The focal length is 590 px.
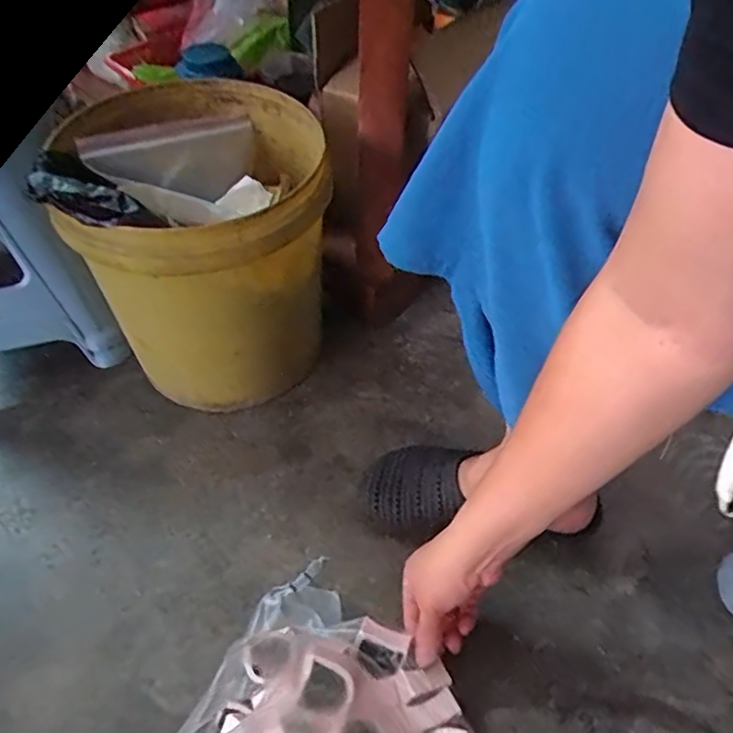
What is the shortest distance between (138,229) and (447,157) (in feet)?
0.86

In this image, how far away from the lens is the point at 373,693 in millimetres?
499

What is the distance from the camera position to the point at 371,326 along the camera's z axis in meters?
0.79

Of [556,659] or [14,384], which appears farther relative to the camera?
[14,384]

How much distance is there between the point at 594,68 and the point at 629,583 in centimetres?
48.4

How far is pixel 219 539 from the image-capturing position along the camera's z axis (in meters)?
0.63

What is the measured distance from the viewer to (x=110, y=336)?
28.80 inches

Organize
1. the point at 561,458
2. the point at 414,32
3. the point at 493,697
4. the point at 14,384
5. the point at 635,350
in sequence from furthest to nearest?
the point at 14,384
the point at 414,32
the point at 493,697
the point at 561,458
the point at 635,350

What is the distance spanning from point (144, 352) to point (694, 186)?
1.848ft

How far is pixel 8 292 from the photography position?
643 mm

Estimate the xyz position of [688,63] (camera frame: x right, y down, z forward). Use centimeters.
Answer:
(14.1, -13.2, 25.9)

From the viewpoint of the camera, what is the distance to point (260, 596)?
0.59 m

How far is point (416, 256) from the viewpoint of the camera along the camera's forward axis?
1.732ft

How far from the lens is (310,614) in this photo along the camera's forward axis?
22.88 inches

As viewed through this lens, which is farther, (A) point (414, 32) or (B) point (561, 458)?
(A) point (414, 32)

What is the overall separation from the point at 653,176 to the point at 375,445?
18.91 inches

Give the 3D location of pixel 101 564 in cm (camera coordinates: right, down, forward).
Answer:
(-26.8, 20.0, 59.9)

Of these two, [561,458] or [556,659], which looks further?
[556,659]

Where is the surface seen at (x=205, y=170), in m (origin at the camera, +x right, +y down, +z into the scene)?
(-0.193, -0.235, 0.708)

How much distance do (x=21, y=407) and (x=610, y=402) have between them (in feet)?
2.20

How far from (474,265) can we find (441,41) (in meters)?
0.32

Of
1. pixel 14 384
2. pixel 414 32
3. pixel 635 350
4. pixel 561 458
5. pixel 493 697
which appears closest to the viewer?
pixel 635 350

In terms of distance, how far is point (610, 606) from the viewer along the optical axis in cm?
58.8
